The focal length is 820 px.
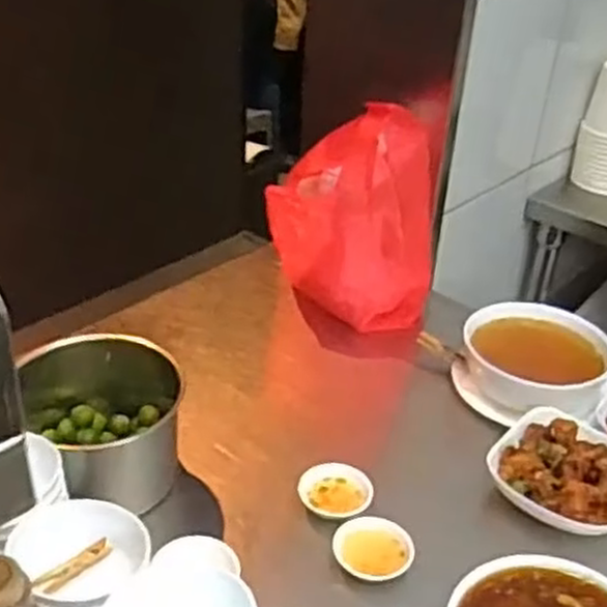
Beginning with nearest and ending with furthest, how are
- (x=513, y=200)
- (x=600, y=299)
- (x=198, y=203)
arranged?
(x=513, y=200), (x=600, y=299), (x=198, y=203)

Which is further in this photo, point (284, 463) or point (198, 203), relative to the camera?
point (198, 203)

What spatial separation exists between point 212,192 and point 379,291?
171.5 centimetres

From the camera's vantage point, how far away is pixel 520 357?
0.960 meters

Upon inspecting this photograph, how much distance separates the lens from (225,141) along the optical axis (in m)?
2.696

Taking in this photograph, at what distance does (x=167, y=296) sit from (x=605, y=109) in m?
0.796

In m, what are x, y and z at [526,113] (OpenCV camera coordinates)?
(0.364, -0.309, 1.371)

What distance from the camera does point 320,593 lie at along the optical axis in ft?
2.478

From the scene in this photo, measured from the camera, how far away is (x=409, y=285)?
3.569 feet

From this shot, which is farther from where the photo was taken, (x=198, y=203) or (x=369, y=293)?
(x=198, y=203)

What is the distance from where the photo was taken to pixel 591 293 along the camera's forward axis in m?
1.625

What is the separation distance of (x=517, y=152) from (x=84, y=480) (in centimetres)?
94.7

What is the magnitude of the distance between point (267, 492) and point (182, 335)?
276 mm

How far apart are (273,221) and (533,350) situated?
0.359 metres

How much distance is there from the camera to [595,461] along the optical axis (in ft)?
2.735

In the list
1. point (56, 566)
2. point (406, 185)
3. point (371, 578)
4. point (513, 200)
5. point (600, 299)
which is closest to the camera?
point (56, 566)

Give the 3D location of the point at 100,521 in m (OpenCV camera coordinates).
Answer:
(-0.165, 0.177, 0.657)

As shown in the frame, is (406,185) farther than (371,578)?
Yes

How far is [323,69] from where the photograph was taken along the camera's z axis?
3.718 ft

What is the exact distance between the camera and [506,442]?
0.867 m

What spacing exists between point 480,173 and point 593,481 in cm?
73.1

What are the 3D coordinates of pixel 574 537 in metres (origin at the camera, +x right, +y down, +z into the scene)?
(0.263, 0.227, 0.790)

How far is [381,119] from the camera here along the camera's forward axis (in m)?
0.960
